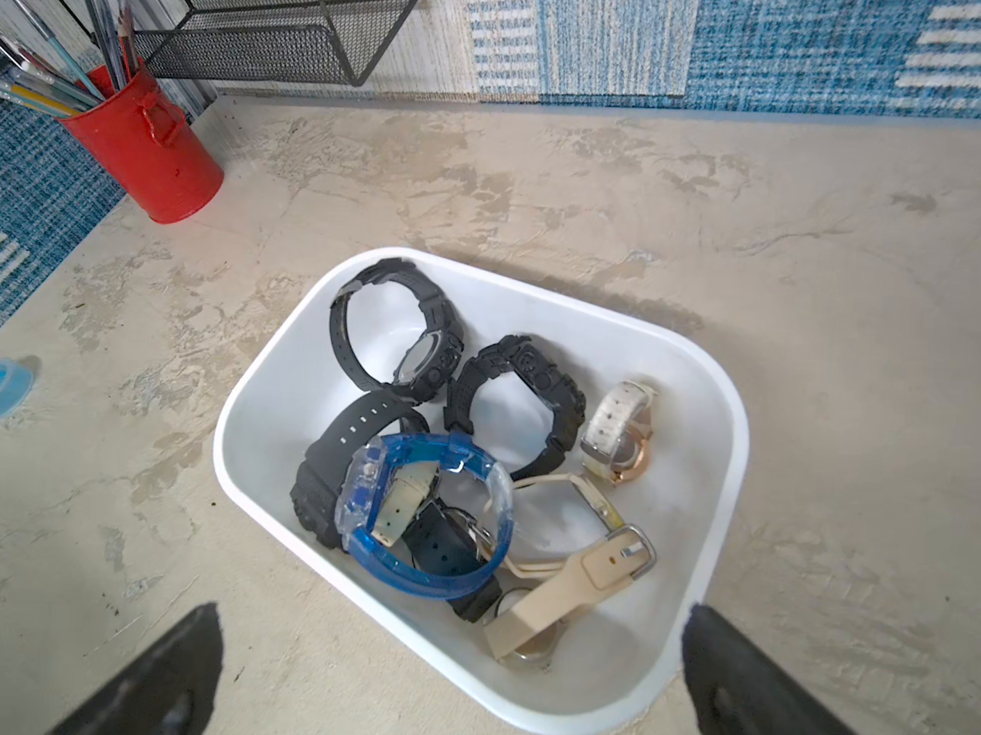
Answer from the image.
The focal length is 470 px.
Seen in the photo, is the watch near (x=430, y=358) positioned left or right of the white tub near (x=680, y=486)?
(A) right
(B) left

(B)

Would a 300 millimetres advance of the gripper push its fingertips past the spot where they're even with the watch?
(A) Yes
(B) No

(A)

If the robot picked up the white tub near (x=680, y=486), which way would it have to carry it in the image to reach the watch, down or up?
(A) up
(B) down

(A)

